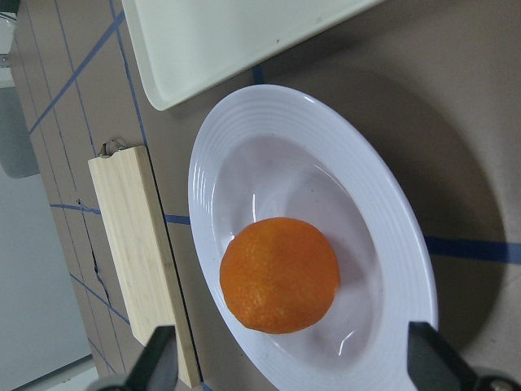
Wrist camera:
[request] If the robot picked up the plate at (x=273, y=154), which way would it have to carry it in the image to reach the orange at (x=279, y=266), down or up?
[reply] Down
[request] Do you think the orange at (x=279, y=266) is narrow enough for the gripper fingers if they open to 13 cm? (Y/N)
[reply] Y
